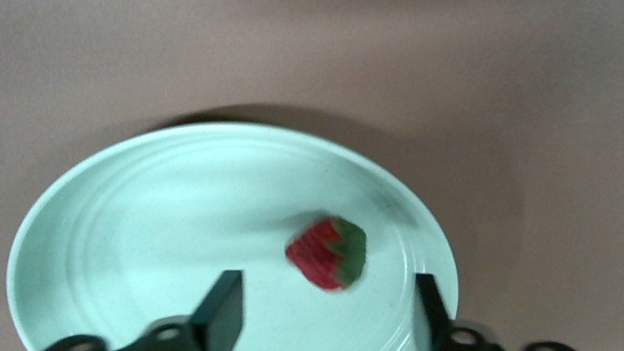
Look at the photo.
In a right-to-left scan of the image, is the pale mint plate @ (121, 246) met after or before the midpoint?
after
A person stands in front of the camera, facing it. Which of their hands, left or right, is farther from the pale mint plate @ (121, 246)?
left
